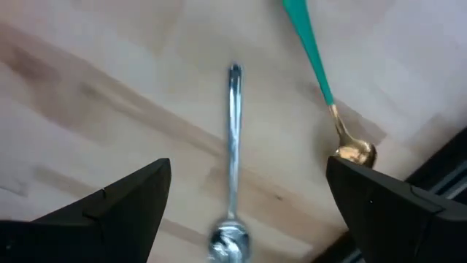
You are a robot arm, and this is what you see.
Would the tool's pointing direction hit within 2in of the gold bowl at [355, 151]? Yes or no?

No

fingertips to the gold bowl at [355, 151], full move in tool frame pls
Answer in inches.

3.5 to the right, 1.1 down and 3.0 forward

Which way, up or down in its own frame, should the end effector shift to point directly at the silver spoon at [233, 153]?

down

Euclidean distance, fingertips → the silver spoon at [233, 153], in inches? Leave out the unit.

3.5

